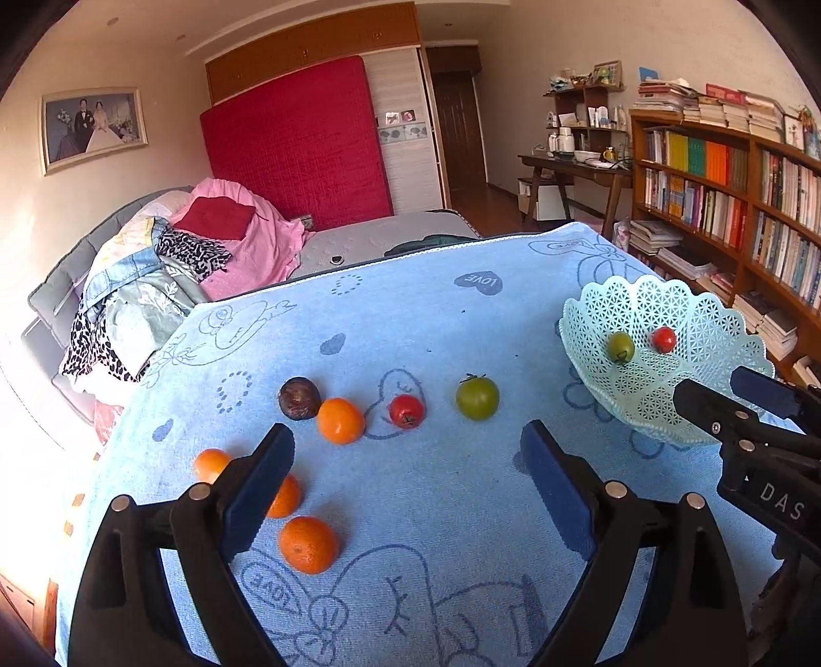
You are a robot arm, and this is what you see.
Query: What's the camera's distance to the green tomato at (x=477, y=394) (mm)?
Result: 236
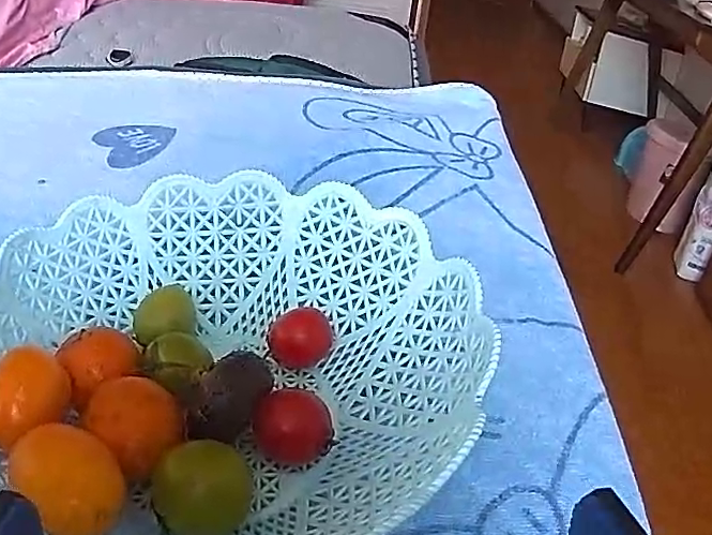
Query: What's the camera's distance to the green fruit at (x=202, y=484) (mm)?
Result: 209
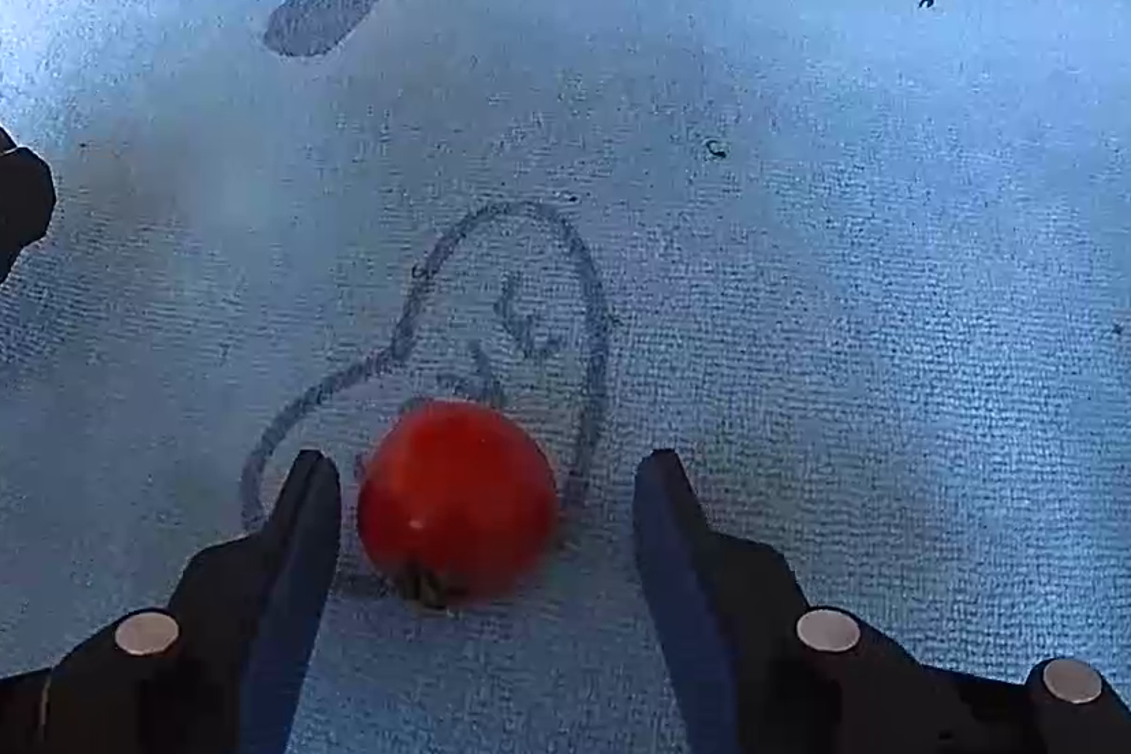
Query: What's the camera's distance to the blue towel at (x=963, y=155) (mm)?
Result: 155
